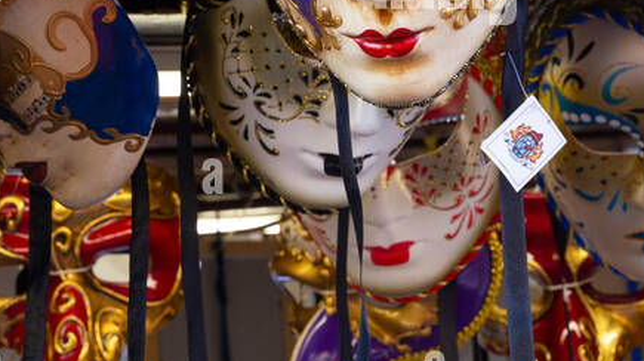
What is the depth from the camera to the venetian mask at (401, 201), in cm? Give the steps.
Edge pixels: (295, 243), (487, 78)
Actual span across the line of sight ≈ 26.5 cm
Apparent span = √((487 − 295)² + (243 − 78)²) = 253 px
Focal length ≈ 2180 px
Distance from the camera = focal length × actual span ÷ apparent span = 2180 × 26.5 ÷ 253 = 228.3 cm
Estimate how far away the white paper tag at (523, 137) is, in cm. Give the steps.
Edge pixels: (550, 117), (499, 169)
Actual span across the line of sight ≈ 6.6 cm
Apparent span = √((550 − 499)² + (169 − 117)²) = 73 px
Distance from the camera = focal length × actual span ÷ apparent span = 2180 × 6.6 ÷ 73 = 197.1 cm
